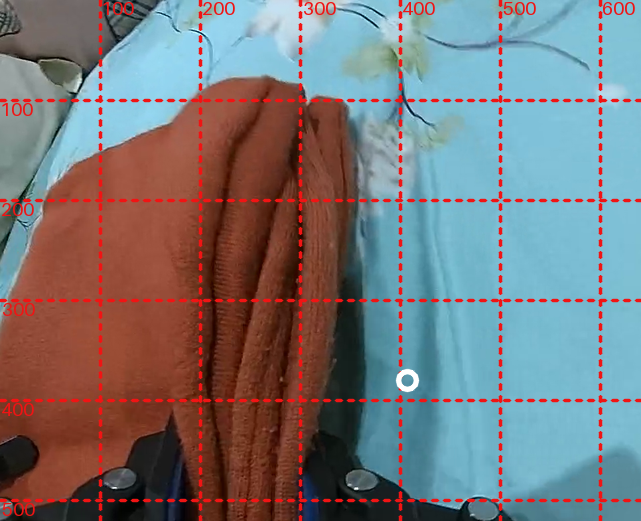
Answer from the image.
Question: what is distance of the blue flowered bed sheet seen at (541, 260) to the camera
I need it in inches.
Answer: About 4in.

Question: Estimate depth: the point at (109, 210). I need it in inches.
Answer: Roughly 8in.

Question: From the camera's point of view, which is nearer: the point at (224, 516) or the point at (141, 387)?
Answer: It looks like the point at (224, 516) is nearer.

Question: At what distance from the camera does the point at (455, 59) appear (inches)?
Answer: I'd say 6in.

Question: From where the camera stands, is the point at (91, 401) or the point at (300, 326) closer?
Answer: Closer: the point at (300, 326)

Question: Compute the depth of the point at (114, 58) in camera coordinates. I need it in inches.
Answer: Looks like 17in.

